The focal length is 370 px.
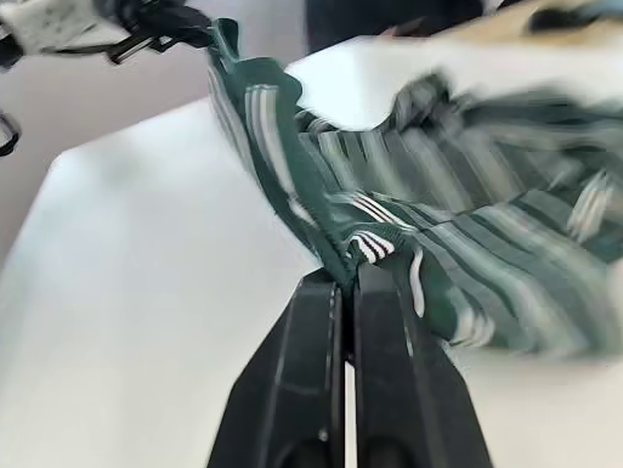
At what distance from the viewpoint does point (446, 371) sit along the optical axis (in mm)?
58

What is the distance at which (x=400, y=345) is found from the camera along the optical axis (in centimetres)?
6.0

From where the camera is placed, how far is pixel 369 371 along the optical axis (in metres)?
0.057

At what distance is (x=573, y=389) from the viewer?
0.150 metres

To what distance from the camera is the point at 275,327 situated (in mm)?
68

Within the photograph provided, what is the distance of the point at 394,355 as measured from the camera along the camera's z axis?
0.193ft

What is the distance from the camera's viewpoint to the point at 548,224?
0.211 metres

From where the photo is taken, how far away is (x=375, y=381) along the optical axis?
0.056 m

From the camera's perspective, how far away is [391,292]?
2.88 inches
